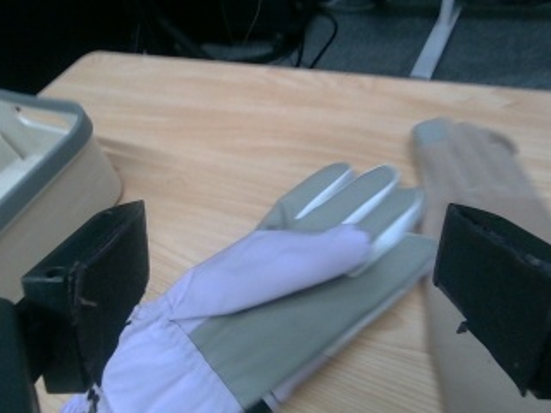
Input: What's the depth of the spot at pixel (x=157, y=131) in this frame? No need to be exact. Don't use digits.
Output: four hundred five millimetres
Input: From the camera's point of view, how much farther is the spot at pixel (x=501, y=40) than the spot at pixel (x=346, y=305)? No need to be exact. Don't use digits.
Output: one thousand one hundred fifty-seven millimetres
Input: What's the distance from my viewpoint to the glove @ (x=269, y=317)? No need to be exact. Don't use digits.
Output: two hundred twenty-eight millimetres
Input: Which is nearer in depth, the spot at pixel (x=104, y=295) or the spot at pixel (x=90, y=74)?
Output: the spot at pixel (x=104, y=295)
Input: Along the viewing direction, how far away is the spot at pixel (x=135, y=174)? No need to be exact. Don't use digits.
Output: three hundred sixty-seven millimetres
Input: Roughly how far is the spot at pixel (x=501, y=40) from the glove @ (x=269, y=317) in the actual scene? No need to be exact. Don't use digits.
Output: one thousand five hundred sixty-seven millimetres
